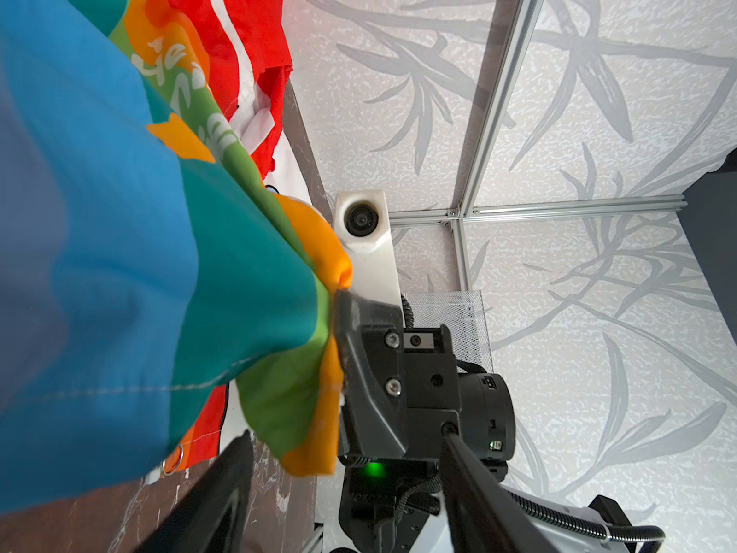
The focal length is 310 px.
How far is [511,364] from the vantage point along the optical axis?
79.1 cm

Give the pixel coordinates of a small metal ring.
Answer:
(173,463)

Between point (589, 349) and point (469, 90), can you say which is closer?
point (469, 90)

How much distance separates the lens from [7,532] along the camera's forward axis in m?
0.13

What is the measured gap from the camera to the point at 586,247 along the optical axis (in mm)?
892

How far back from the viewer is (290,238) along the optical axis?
108 millimetres

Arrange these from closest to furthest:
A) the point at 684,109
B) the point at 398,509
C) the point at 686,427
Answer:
the point at 398,509, the point at 684,109, the point at 686,427

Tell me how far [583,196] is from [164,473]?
3.476ft

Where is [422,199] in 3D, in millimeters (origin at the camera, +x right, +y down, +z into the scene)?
(148, -207, 901)

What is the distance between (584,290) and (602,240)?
15.5 cm

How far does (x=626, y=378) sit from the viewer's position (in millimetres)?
761

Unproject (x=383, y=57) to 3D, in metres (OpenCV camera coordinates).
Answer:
(0.023, -0.366, 0.556)

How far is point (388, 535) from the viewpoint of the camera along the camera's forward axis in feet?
0.72

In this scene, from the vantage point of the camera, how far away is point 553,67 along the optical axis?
1.923 ft

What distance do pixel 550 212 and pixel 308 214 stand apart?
0.98m

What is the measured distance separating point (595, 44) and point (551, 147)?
216mm

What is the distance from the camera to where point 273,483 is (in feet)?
1.39

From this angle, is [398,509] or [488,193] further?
[488,193]
